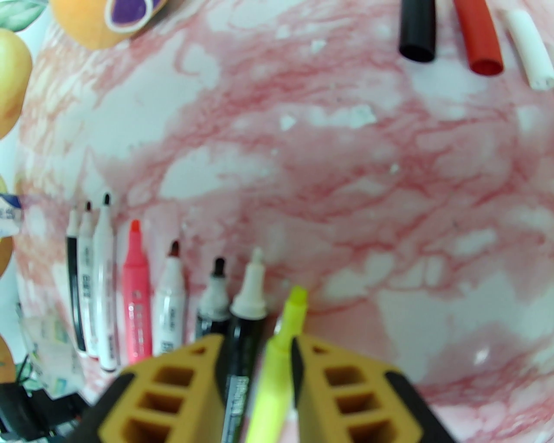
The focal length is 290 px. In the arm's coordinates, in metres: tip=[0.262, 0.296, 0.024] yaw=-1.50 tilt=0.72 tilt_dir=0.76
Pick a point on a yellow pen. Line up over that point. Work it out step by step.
Yellow pen: at (272, 371)
Going straight down, the gripper lands at: (285, 337)
Gap right in the picture ≈ -0.005 m
Gap up in the picture ≈ -0.017 m
Picture right, in the arm's axes = (cos(yaw), sin(yaw)) = (cos(-1.50), sin(-1.50)) = (0.071, -0.997)
Picture up, in the arm's axes = (-sin(yaw), cos(yaw)) = (0.997, 0.071)
Move = gap right * picture right + gap up * picture up = -0.005 * (0.071, -0.997) + (-0.017) * (0.997, 0.071) = (-0.017, 0.004) m
Target = tip + move = (0.262, 0.296) + (-0.017, 0.004) = (0.245, 0.300) m
Length of the move = sqrt((-0.017)^2 + 0.004^2) = 0.017 m
Lined up before moving (within 0.02 m)? 0.017 < 0.02, so yes
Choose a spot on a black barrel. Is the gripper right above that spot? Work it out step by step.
Black barrel: at (240, 346)
Going straight down, the gripper lands at: (285, 337)
Gap right in the picture ≈ -0.018 m
Gap up in the picture ≈ -0.006 m
Picture right, in the arm's axes = (cos(yaw), sin(yaw)) = (cos(-1.50), sin(-1.50)) = (0.071, -0.997)
Picture up, in the arm's axes = (-sin(yaw), cos(yaw)) = (0.997, 0.071)
Move = gap right * picture right + gap up * picture up = -0.018 * (0.071, -0.997) + (-0.006) * (0.997, 0.071) = (-0.007, 0.018) m
Target = tip + move = (0.262, 0.296) + (-0.007, 0.018) = (0.255, 0.314) m
Length of the move = sqrt((-0.007)^2 + 0.018^2) = 0.019 m
Lined up (within 0.02 m)? 0.019 < 0.02, so yes
